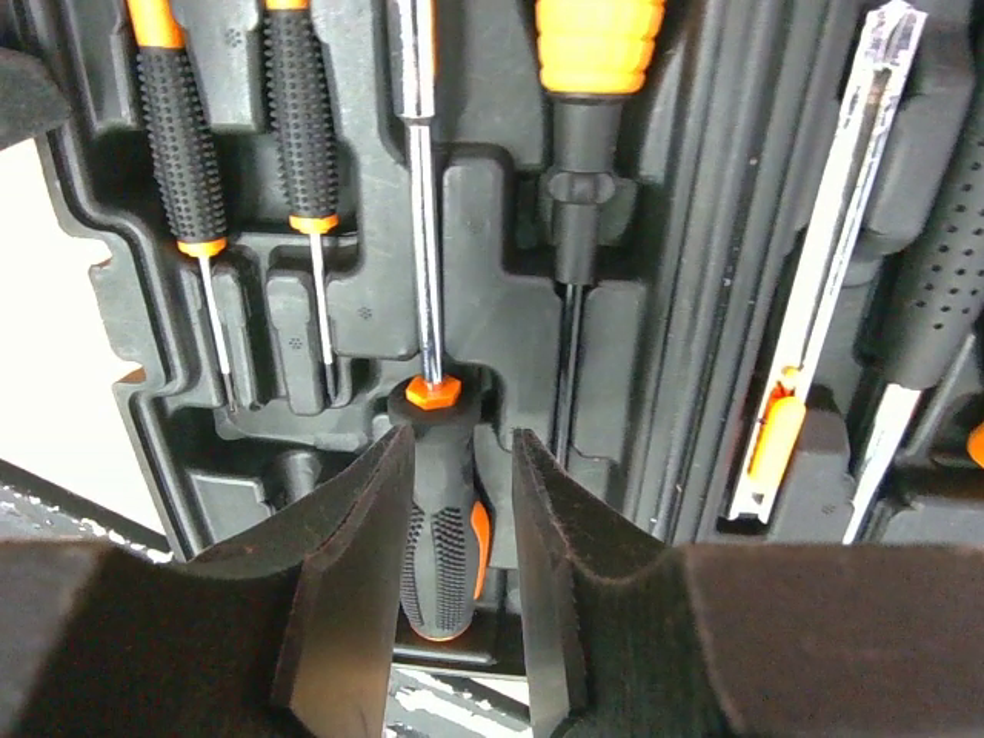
If a scanner read this picture from top to bottom, which of the thick orange handle near <595, 45> or the black ribbed handle near <938, 300> would get scanned last?
The black ribbed handle
Using the usual image convention with the origin at the top-left corner, which has a smaller row index: the black ribbed handle near <938, 300> or the thick orange handle near <595, 45>?
The thick orange handle
To set a cup down right next to the black ribbed handle near <938, 300>, which side of the image should it go on, left or right?
Right
Suppose the thick orange handle near <595, 45> leans over sideways onto the black ribbed handle near <938, 300>. Which side of the thick orange handle near <595, 45> should be propped, right or left, camera's view?
Right
